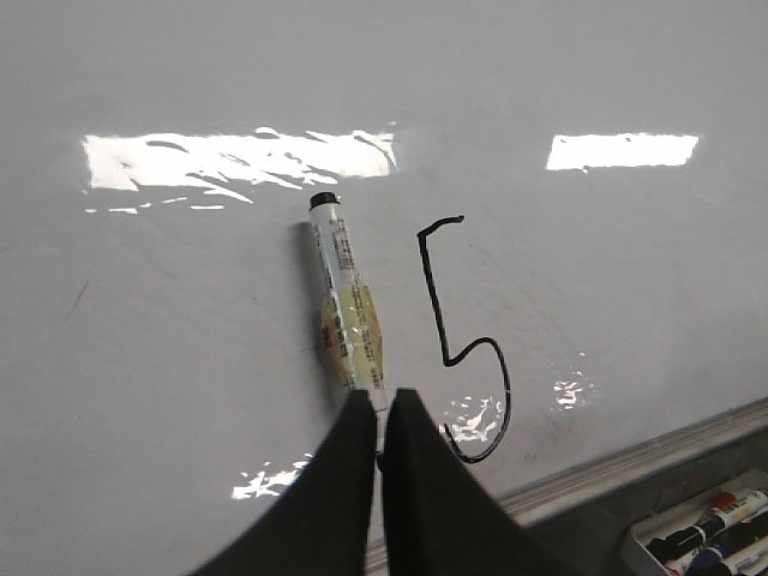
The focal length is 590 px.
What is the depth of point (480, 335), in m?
0.319
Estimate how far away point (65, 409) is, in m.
0.221
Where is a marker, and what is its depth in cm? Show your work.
Position in the image: (348, 315)
Edge pixels: (321, 327), (376, 318)
Apparent size = √((376 - 321)² + (327 - 318)²) = 56 px
Real size ≈ 2.5 cm
Depth = focal length · real size / apparent size = 590 · 2.5 / 56 = 26.3 cm
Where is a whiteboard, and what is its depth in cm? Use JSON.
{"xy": [166, 405], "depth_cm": 23.7}
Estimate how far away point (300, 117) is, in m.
0.299
